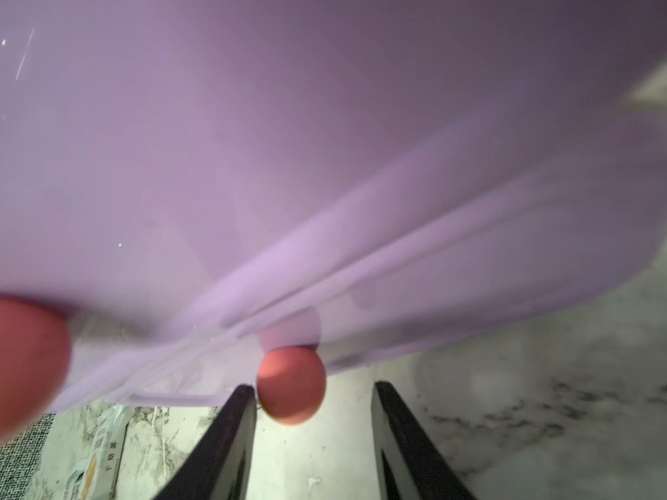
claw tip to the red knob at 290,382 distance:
1.3 centimetres
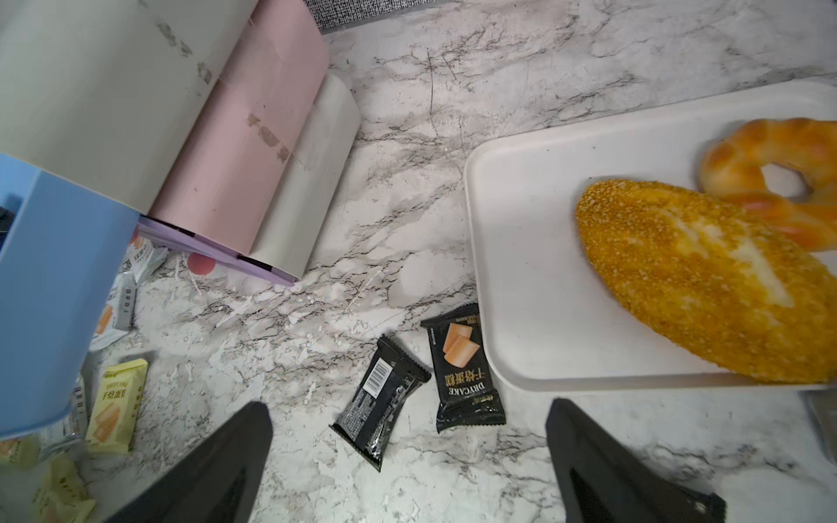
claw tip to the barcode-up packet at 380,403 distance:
16.3 centimetres
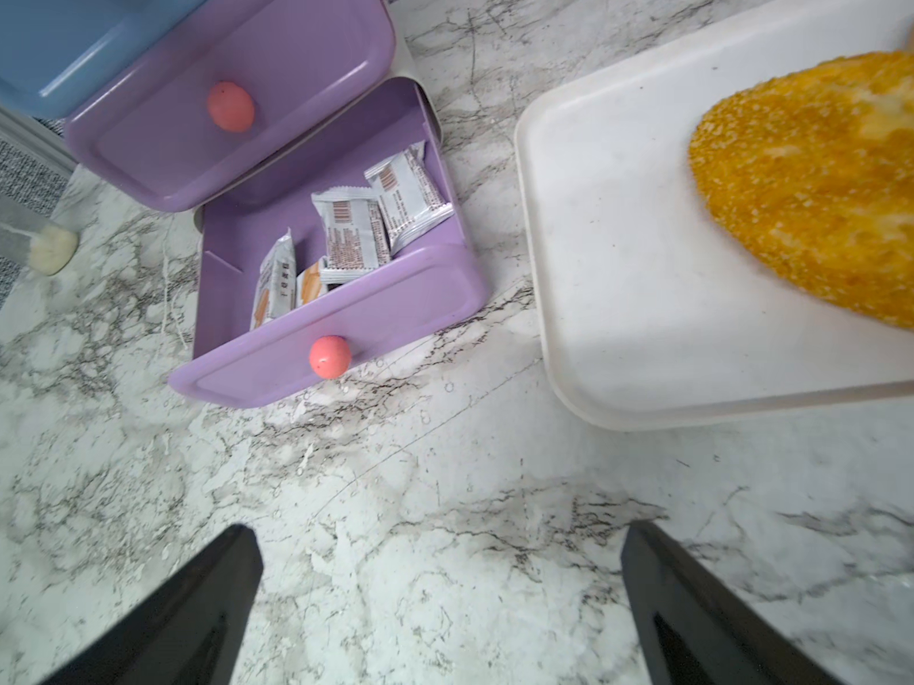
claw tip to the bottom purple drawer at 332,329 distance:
14.5 centimetres
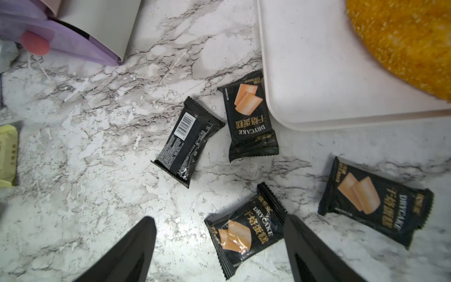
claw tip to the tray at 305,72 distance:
17.0 centimetres
